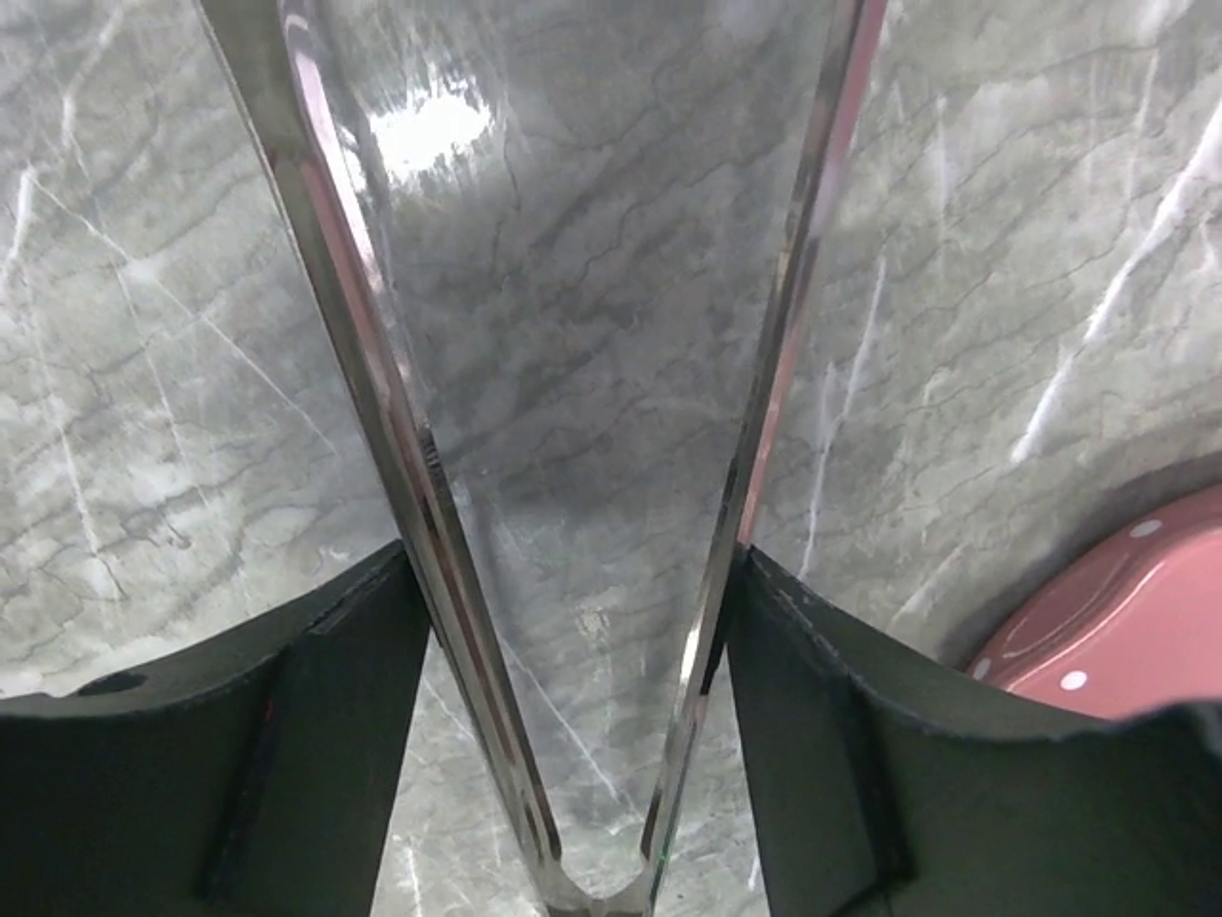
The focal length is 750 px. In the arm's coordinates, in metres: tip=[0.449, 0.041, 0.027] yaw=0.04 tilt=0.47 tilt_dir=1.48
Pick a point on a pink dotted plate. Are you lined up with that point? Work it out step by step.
Pink dotted plate: at (1114, 600)
Where the gripper would land: (577, 518)
Gap right in the image ≈ 0.112 m
Gap up in the image ≈ -0.011 m
Image right, in the arm's axes = (cos(yaw), sin(yaw)) = (cos(0.04), sin(0.04)) = (0.999, 0.040)
Image up, in the arm's axes = (-sin(yaw), cos(yaw)) = (-0.040, 0.999)
Move = gap right × image right + gap up × image up = 0.112 × (0.999, 0.040) + (-0.011) × (-0.040, 0.999) = (0.112, -0.007) m
New position = tip + move = (0.449, 0.041) + (0.112, -0.007) = (0.561, 0.034) m
Length of the move = √(0.112² + (-0.007)²) = 0.112 m
Lined up (within 0.02 m)? 0.112 ≥ 0.02, so no
